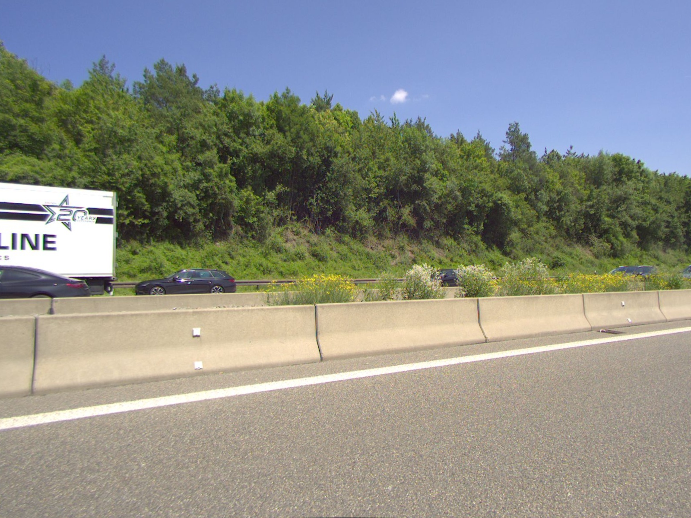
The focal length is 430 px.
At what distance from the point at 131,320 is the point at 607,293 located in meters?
10.7

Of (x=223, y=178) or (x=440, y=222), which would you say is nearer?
(x=223, y=178)

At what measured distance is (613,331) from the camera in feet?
29.9

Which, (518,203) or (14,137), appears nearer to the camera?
(14,137)

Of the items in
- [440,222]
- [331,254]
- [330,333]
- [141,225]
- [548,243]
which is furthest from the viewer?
[548,243]

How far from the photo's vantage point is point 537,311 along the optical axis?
9180 mm

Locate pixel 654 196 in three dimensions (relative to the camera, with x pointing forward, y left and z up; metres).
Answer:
(70.86, -51.94, 10.15)

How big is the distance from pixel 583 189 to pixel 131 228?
209 ft

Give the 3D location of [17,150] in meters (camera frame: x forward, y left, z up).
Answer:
(27.49, 20.92, 6.68)

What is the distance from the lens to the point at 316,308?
658 centimetres

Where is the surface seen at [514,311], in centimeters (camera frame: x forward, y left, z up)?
(884, -353, -105)

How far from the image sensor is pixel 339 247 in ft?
125

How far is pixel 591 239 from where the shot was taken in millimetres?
58393

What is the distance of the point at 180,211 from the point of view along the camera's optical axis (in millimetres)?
30698

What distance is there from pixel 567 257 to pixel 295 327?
5444 centimetres

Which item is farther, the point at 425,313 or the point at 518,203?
the point at 518,203

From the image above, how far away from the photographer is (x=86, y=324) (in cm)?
506

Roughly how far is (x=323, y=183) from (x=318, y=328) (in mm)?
33748

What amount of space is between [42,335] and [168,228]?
29196 millimetres

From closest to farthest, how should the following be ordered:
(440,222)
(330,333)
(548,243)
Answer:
(330,333), (440,222), (548,243)

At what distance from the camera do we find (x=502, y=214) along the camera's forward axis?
4914cm

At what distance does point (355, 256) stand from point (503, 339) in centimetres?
2971

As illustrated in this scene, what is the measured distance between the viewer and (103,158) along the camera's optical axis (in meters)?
28.6
